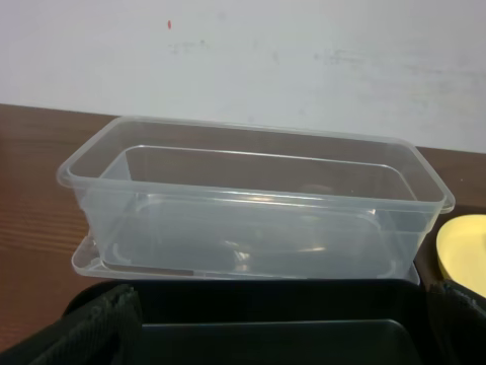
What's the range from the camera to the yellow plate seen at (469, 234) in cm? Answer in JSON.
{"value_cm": 38.9}
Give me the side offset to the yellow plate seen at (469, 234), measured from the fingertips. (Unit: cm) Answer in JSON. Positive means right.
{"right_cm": 22.3}
